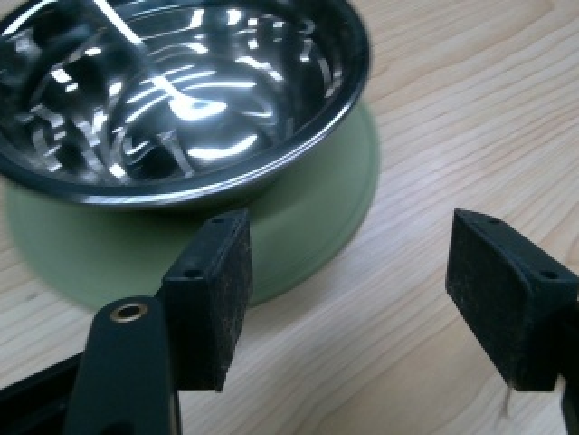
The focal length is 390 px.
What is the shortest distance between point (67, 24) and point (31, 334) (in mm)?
120

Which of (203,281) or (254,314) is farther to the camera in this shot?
(254,314)

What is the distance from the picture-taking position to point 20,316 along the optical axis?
142 millimetres

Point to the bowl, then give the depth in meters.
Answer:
(172, 89), 0.169 meters

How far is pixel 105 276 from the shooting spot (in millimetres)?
145

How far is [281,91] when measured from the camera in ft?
0.55

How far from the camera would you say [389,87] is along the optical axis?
0.20 meters

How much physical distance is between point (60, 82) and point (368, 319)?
0.15 m

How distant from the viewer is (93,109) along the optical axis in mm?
167

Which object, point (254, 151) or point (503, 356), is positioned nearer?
point (503, 356)

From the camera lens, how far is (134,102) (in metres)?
0.17

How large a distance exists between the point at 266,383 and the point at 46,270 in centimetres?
9.1

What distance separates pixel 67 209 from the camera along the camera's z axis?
0.530 feet

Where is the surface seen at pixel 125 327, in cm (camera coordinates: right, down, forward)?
(-2.6, 1.8, 6.5)

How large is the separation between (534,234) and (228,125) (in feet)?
0.43

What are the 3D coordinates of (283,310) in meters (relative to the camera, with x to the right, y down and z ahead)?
(-0.002, 0.033, 0.138)

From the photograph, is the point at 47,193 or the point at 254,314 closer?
the point at 47,193

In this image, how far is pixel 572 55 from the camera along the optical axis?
0.688ft
